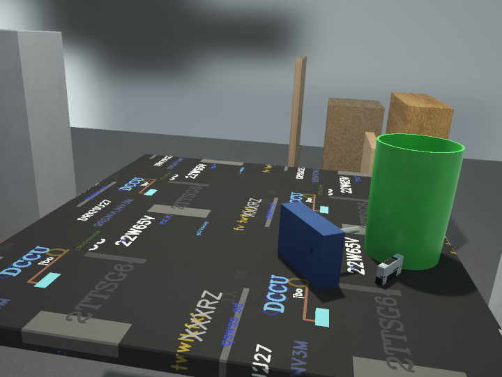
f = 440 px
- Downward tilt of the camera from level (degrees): 19
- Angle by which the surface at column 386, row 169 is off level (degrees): 89
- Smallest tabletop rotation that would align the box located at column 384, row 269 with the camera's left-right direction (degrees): 45
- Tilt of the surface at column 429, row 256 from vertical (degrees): 3
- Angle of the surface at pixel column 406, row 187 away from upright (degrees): 1
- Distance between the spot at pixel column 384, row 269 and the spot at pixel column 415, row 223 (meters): 0.091
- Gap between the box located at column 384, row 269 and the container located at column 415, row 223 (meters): 0.009
